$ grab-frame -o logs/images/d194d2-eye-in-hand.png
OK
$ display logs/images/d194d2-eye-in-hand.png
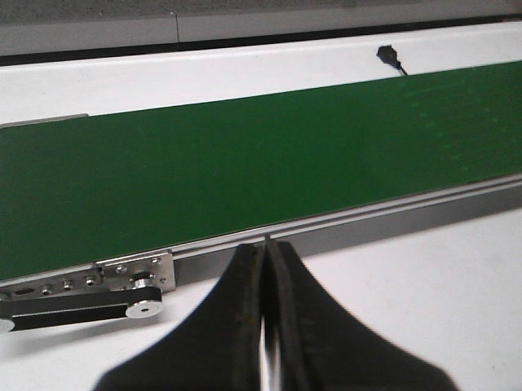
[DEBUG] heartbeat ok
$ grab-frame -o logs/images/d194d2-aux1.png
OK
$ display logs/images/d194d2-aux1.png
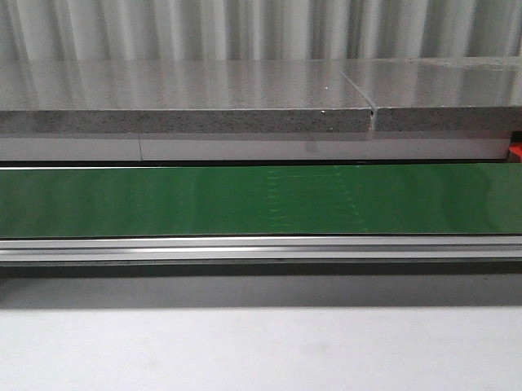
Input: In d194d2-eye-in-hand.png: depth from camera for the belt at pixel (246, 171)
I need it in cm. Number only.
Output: 34.6
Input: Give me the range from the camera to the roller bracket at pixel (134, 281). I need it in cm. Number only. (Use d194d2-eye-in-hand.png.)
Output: 30.7
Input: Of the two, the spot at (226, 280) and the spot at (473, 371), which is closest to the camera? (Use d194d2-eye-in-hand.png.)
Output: spot at (226, 280)
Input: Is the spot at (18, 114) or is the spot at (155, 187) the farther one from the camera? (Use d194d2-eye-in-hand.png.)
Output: spot at (18, 114)
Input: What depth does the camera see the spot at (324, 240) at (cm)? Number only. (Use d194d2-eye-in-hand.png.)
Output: 38.0
